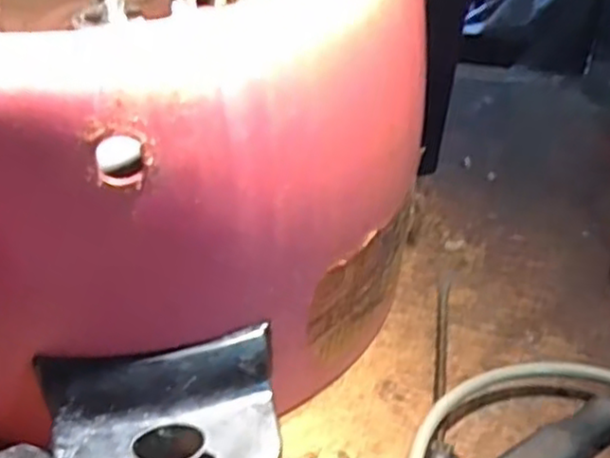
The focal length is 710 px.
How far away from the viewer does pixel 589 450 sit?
35.8cm

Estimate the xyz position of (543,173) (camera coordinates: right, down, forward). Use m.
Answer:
(0.181, -0.041, 0.566)

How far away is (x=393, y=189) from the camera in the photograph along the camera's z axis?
1.183ft

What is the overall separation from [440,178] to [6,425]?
0.368 meters

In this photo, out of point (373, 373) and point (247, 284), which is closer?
point (247, 284)

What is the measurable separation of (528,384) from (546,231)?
14.5cm

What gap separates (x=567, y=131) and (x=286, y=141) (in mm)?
396

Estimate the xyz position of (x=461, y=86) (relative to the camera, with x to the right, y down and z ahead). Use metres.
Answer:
(0.142, -0.128, 0.680)

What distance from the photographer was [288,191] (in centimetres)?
29.5

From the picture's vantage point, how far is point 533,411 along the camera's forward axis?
389 millimetres

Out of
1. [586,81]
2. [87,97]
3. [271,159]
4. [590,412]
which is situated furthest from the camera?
[586,81]

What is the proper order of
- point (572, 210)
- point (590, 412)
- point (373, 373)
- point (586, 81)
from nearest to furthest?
point (590, 412) → point (373, 373) → point (572, 210) → point (586, 81)

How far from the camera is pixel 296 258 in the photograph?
0.318 m

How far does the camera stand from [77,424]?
303 mm

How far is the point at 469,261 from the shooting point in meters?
0.485

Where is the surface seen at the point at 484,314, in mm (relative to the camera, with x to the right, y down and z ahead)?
(110, 54, 445)

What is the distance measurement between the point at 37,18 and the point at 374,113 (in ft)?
0.685

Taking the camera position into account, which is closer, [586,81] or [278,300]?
[278,300]

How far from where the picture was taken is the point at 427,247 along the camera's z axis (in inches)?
19.49

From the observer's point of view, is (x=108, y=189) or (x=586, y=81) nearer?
(x=108, y=189)

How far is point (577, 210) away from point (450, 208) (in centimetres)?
8.8

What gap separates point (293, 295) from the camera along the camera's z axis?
0.330m

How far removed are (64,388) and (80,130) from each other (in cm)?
12.0
